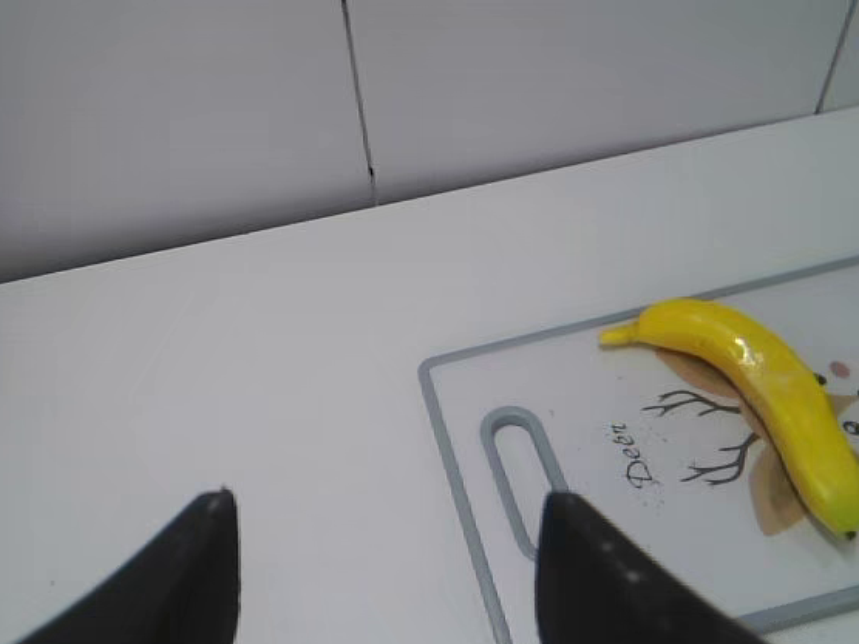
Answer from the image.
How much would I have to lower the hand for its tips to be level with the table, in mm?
312 mm
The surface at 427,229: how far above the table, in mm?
0 mm
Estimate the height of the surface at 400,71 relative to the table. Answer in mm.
106 mm
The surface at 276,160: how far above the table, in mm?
49 mm
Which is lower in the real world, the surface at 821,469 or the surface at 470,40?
the surface at 821,469
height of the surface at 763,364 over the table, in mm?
36 mm
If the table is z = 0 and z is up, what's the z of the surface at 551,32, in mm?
111 mm
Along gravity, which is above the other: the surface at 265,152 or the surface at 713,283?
the surface at 265,152
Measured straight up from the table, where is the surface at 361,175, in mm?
16 mm
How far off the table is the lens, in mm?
423 mm
